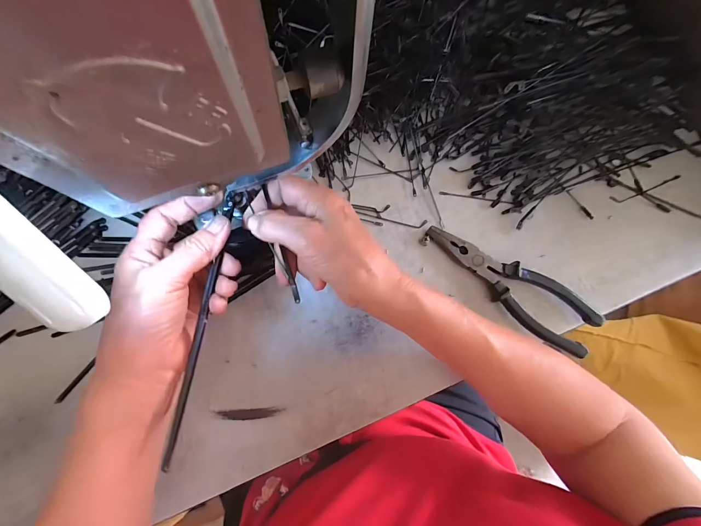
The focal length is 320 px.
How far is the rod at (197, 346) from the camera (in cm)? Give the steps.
Edge pixels: (232, 194), (165, 472)
Actual span across the view ~ 19.6 cm
Span in pixels = sqrt((232 - 165)**2 + (472 - 194)**2) = 286 px
Distance from the camera = focal length * actual span / span in pixels = 320 * 19.6 / 286 = 21.9 cm
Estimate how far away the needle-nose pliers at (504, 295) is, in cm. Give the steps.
Edge pixels: (421, 239), (588, 351)
Actual span across the view ~ 19.4 cm
Span in pixels = sqrt((588 - 421)**2 + (351 - 239)**2) = 201 px
Distance from the camera = focal length * actual span / span in pixels = 320 * 19.4 / 201 = 30.9 cm
